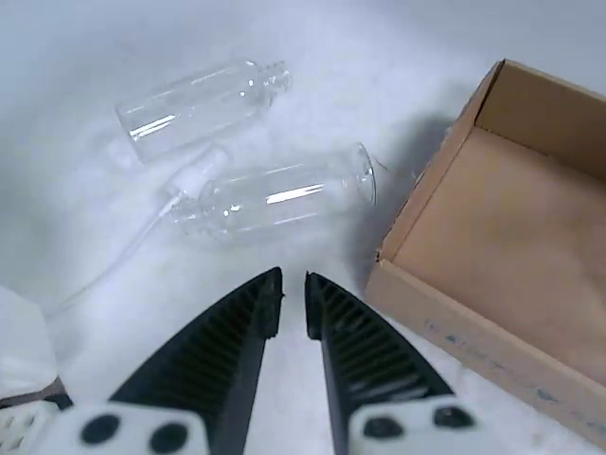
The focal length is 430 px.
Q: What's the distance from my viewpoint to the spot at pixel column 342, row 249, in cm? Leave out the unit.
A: 25.0
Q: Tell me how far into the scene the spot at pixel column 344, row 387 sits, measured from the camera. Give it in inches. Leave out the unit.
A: 3.5
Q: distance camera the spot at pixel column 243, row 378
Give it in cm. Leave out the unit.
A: 10.1
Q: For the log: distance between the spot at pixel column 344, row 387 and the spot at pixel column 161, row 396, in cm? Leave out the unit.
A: 3.6
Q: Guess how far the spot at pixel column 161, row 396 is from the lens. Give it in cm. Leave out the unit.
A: 8.3
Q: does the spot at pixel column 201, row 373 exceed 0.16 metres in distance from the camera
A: no
